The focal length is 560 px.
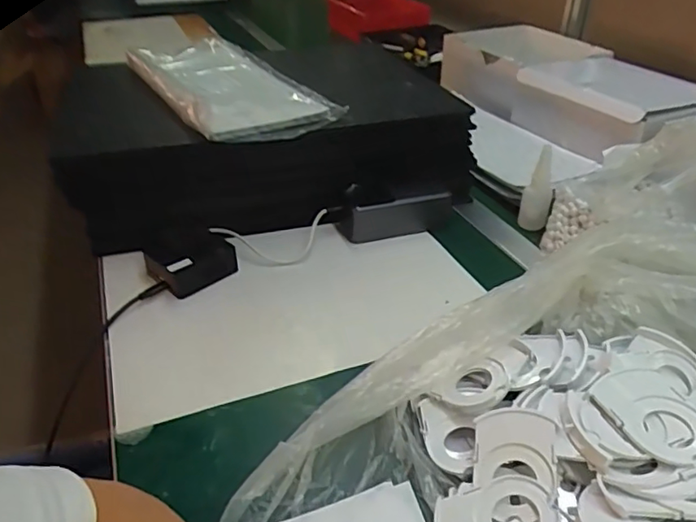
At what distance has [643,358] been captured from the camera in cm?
42.5

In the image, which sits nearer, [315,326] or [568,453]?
[568,453]

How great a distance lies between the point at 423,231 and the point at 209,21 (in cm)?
112.2

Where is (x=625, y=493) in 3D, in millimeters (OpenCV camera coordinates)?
(170, 142, 346)

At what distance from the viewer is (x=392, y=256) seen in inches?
26.70

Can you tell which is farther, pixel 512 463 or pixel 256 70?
pixel 256 70

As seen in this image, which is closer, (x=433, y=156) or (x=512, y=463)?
(x=512, y=463)

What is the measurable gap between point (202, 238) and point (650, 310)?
440 mm

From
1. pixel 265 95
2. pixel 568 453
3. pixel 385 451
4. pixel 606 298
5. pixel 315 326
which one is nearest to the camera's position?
pixel 568 453

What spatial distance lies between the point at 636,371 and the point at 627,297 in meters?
0.10

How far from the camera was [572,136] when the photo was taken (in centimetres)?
86.2

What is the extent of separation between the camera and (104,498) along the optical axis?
32.9 cm

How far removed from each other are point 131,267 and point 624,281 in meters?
0.51

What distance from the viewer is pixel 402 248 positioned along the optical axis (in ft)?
2.25

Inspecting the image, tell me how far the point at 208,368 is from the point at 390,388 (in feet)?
0.73

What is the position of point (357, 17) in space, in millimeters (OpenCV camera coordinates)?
(24, -619, 1434)

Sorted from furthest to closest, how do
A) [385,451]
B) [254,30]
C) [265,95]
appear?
[254,30], [265,95], [385,451]

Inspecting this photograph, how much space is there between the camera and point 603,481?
35.6cm

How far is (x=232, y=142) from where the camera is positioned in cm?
59.8

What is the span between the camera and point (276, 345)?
59.6 cm

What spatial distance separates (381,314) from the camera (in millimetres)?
629

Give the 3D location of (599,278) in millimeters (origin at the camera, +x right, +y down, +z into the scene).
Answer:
(221, 15, 496)

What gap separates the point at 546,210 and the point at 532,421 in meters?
0.36
